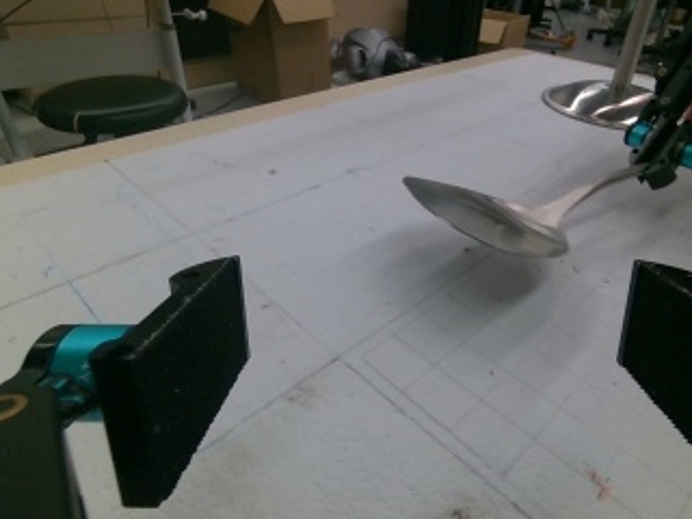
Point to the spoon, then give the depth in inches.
[491, 221], 8.5 inches
